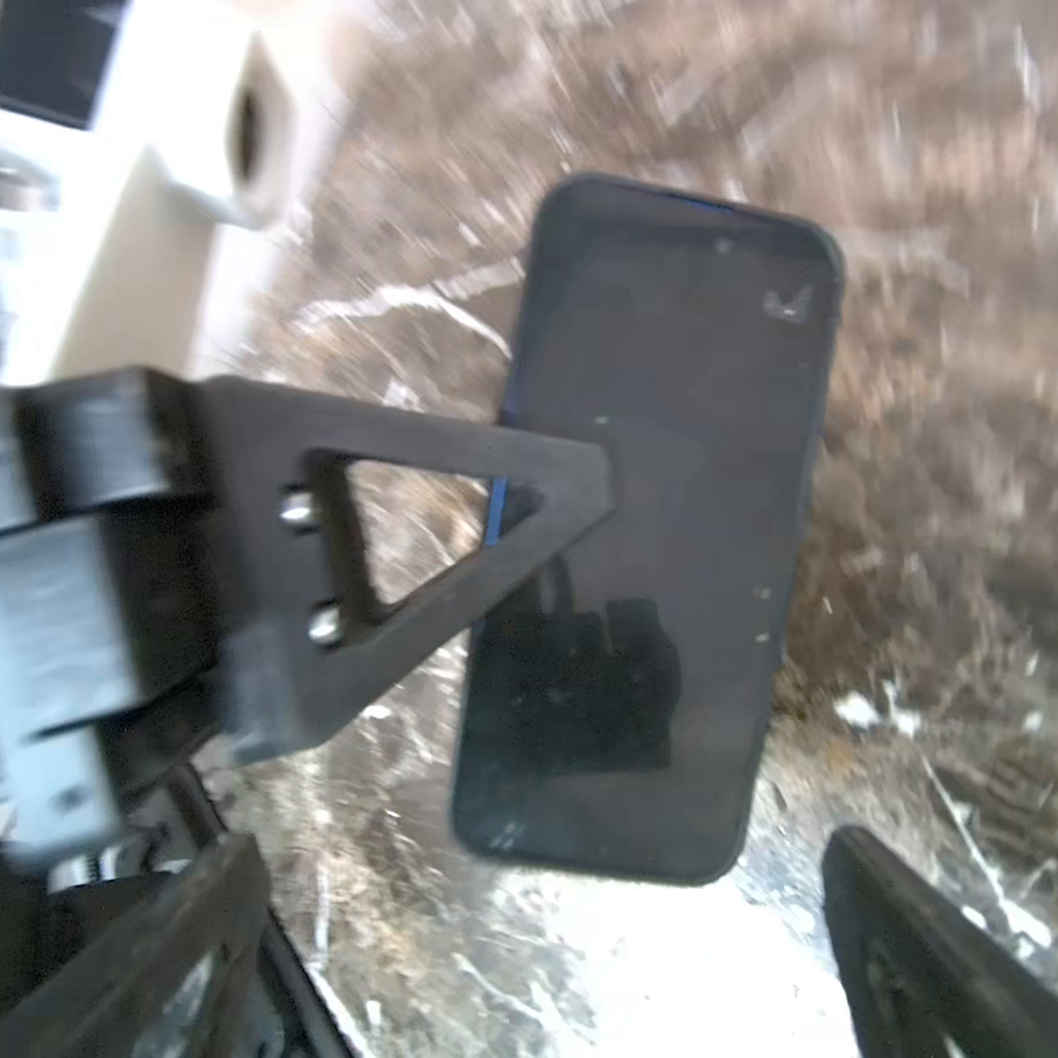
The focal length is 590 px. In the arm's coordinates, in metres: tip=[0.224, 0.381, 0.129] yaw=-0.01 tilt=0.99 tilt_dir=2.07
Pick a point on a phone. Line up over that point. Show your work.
Phone: pixel (681, 299)
Where the gripper would land: (681, 827)
Gap right in the picture ≈ 0.025 m
Gap up in the picture ≈ 0.104 m
Picture right, in the arm's axes = (cos(yaw), sin(yaw)) = (cos(-0.01), sin(-0.01)) = (1.000, -0.010)
Picture up, in the arm's axes = (-sin(yaw), cos(yaw)) = (0.010, 1.000)
Move = gap right · picture right + gap up · picture up = 0.025 · (1.000, -0.010) + 0.104 · (0.010, 1.000) = (0.026, 0.104) m
New position = tip + move = (0.224, 0.381) + (0.026, 0.104) = (0.250, 0.485) m
Length of the move = √(0.026² + 0.104²) = 0.107 m
Already lined up (within 0.02 m)? 0.107 ≥ 0.02, so no
